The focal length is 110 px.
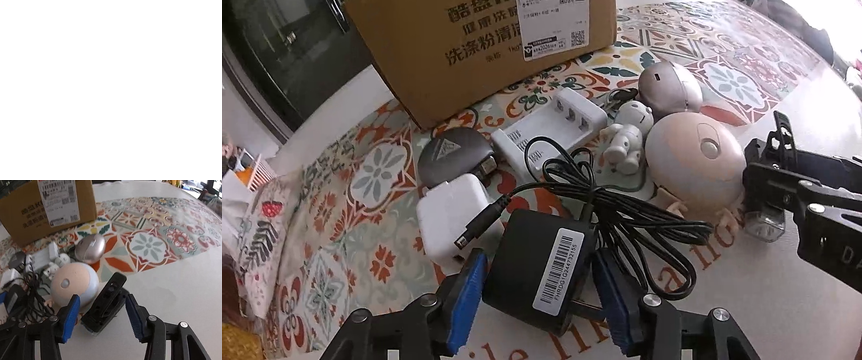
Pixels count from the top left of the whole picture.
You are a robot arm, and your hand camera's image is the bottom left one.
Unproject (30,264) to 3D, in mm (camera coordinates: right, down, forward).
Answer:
(-164, -11, 186)

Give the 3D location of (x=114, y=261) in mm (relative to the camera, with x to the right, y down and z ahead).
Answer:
(6, -15, 191)

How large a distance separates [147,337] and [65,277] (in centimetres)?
11.7

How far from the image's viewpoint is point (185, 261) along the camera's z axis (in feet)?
0.60

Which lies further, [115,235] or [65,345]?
[115,235]

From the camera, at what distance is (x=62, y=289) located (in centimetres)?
12.8

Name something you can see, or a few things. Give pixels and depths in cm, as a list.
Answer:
- white table (191, 297): 14.5 cm
- grey mouse (90, 249): 17.2 cm
- patterned tablecloth (151, 245): 20.7 cm
- pink round mouse (73, 283): 13.3 cm

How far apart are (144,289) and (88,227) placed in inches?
7.58

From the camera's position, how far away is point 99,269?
0.605ft

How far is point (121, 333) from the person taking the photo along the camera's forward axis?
129mm

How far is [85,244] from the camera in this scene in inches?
6.96

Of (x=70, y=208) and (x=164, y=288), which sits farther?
(x=70, y=208)

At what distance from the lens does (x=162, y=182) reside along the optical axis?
52.1 centimetres

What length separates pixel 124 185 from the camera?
45.5cm

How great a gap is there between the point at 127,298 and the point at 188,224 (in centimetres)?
29.8

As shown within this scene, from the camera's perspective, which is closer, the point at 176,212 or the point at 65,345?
the point at 65,345

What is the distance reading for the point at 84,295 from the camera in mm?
134

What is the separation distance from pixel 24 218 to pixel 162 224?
0.34 metres
